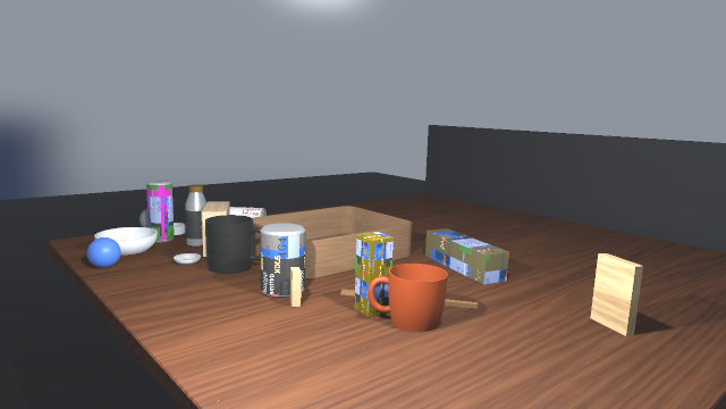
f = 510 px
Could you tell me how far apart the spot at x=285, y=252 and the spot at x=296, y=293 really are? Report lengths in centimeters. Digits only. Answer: 6.9
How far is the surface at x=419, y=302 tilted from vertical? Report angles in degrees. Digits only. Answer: 3
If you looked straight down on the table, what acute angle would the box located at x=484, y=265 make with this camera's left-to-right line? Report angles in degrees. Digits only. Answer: 64
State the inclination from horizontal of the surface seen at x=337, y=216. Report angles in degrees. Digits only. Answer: 90
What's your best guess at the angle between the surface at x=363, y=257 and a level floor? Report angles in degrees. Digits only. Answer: 90
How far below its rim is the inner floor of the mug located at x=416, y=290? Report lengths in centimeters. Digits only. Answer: 7.2
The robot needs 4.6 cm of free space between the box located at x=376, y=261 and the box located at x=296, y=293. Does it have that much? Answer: yep
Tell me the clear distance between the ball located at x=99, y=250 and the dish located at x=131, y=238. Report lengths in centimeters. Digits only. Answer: 3.2
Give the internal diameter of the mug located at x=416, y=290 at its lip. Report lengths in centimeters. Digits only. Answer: 8.2
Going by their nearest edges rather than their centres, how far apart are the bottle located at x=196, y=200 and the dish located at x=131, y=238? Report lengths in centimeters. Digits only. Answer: 6.0
